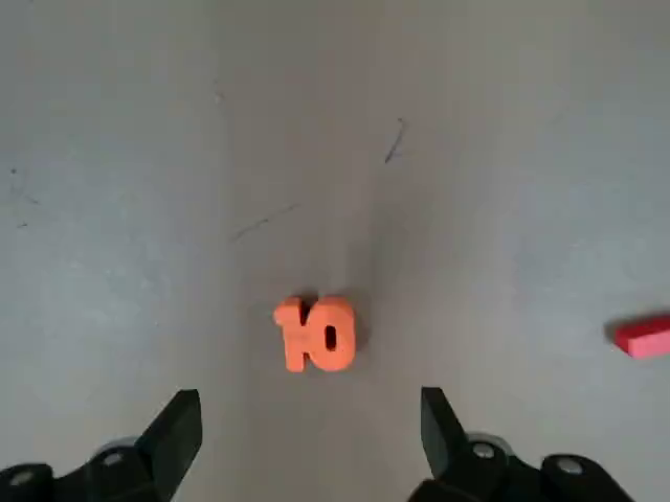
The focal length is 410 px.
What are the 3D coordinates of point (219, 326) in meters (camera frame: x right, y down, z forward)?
(-0.063, 0.040, 0.219)

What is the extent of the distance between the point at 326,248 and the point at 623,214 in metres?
0.145

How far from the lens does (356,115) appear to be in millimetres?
189

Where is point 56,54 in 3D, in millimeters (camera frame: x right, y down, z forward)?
(-132, -93, 190)

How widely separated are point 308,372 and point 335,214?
0.292 feet

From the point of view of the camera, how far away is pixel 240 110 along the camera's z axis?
19.1 centimetres

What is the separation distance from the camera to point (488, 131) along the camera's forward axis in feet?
0.616

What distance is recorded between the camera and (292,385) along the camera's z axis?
0.740ft

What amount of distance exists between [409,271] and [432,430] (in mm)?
97

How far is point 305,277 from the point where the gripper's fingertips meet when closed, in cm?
6.9

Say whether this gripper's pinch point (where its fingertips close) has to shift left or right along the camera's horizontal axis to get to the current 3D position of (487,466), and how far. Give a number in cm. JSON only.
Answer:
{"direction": "right", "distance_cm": 4.3}

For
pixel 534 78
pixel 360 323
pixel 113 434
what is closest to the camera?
pixel 534 78

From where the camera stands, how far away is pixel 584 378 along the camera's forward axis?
8.45 inches

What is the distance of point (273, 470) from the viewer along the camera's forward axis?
0.240m

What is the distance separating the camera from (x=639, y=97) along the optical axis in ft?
0.591

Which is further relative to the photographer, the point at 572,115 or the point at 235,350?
the point at 235,350

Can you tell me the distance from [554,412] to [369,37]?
0.216 metres

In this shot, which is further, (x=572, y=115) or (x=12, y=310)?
(x=12, y=310)

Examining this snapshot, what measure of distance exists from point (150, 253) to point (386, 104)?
141mm

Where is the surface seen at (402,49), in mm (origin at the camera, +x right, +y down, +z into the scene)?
(30, -91, 181)

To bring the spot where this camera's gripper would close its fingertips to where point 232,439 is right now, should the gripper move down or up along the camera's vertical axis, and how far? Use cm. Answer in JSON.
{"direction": "down", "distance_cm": 5.5}

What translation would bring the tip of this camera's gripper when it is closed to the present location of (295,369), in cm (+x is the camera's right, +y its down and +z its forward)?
(-1.3, 0.7, 5.6)

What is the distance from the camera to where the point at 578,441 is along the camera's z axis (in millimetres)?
224

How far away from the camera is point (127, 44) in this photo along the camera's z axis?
0.613 feet

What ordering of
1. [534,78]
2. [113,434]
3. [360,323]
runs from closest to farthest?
[534,78] < [360,323] < [113,434]

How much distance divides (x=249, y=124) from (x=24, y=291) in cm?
15.5

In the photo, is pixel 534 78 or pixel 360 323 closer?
pixel 534 78
